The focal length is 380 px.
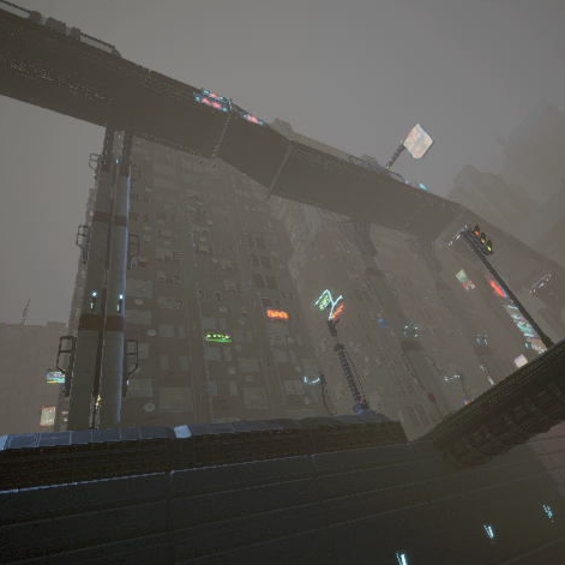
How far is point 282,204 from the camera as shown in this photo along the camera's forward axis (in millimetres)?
64504

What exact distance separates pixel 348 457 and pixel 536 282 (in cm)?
4711

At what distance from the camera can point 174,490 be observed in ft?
45.1

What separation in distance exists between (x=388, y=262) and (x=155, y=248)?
3551cm

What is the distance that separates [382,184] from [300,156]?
33.5 feet

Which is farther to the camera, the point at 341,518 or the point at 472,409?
the point at 472,409

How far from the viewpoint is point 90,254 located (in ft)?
82.5

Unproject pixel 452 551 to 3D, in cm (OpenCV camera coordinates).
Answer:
(775, 1219, 1655)

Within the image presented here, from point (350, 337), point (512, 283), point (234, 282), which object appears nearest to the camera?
point (234, 282)

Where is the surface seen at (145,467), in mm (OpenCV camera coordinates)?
(-4945, 6783, 14512)

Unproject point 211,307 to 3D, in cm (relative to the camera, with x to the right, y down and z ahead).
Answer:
(-594, 218, 3375)

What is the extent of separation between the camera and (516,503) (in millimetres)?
20025

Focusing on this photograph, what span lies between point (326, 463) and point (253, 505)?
3.88 m

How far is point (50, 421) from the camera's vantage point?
6863cm

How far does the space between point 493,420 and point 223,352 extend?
1998 centimetres

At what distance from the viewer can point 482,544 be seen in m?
17.4

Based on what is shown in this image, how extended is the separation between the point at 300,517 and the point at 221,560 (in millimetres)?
3345

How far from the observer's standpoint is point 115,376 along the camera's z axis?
2035 centimetres

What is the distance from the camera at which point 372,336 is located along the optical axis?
40.2m

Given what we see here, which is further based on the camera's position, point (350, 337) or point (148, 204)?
point (350, 337)

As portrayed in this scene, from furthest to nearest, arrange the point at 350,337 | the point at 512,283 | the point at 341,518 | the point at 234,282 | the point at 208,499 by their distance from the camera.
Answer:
the point at 512,283, the point at 350,337, the point at 234,282, the point at 341,518, the point at 208,499

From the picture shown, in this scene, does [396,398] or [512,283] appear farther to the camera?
[512,283]

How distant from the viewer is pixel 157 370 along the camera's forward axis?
1090 inches
